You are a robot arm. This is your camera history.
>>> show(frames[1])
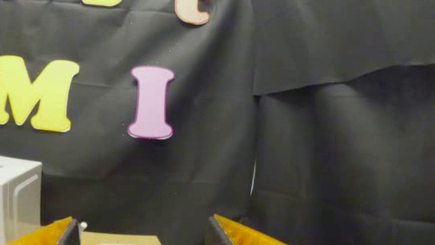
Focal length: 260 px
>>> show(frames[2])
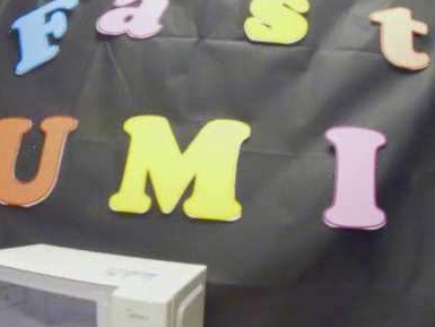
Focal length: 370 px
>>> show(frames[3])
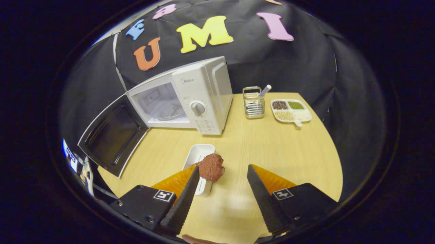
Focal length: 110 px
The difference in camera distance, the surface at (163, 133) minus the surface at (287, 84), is -11.9 cm.
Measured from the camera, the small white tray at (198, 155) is 30.0 cm away.
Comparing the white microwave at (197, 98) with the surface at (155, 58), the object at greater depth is the surface at (155, 58).
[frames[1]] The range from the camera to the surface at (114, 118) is 85.9 cm.
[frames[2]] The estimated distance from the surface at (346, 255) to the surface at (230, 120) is 52.0 cm.
